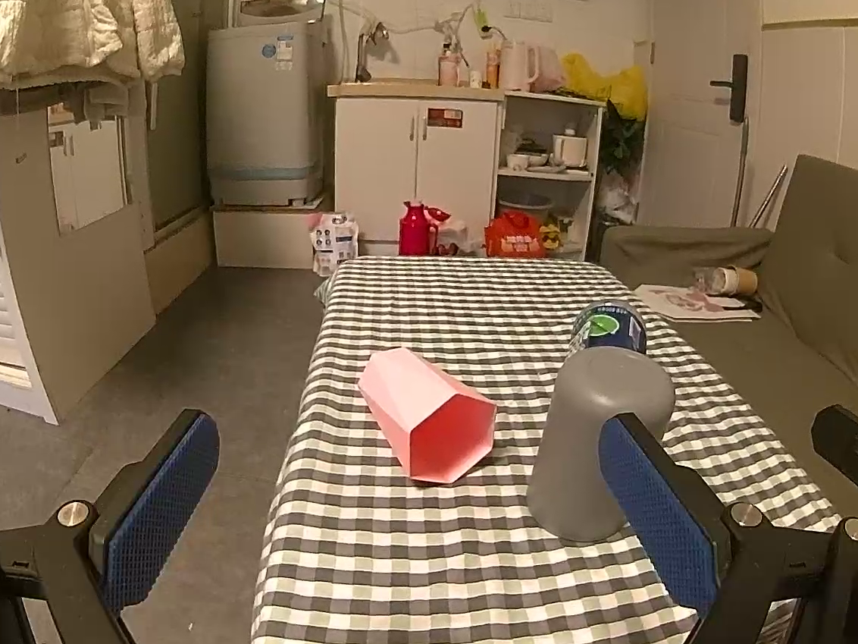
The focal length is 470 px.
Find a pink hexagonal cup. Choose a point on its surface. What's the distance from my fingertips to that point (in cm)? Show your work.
Where the fingertips would meet: pixel (406, 404), depth ≈ 13.1 cm
Pink hexagonal cup: pixel (434, 422), depth ≈ 26.5 cm
Ahead = object depth − fingertip depth = 26.5 − 13.1 = 13.4 cm
Right of the fingertips ≈ 1.6 cm
Down from the fingertips ≈ 4.7 cm
Distance = √(ahead² + right² + down²) = √(13.4² + 1.6² + 4.7²) = 14.3 cm
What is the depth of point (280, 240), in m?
2.015
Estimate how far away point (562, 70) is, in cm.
201.2
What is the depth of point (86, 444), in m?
0.897
